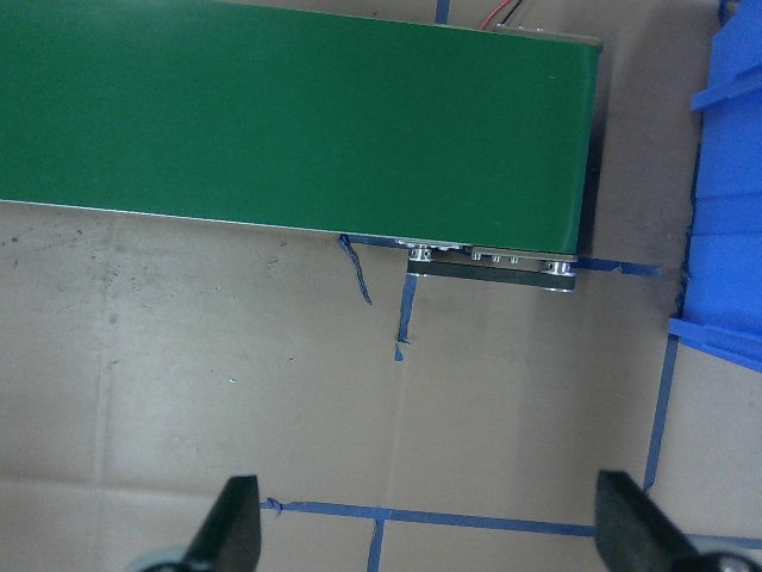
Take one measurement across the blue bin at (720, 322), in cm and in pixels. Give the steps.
Real size ~ 26.2 cm
Opposite edges: (715, 37), (715, 354)
Size in pixels = 354 - 37 = 317 px
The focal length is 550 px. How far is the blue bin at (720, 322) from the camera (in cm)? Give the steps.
Distance from the camera = focal length * real size / size in pixels = 550 * 26.2 / 317 = 45.5 cm
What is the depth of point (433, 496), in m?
0.489
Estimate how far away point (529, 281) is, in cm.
41.0
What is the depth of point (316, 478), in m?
0.483
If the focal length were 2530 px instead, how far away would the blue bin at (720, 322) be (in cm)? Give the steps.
Distance from the camera = focal length * real size / size in pixels = 2530 * 26.2 / 317 = 209.1 cm
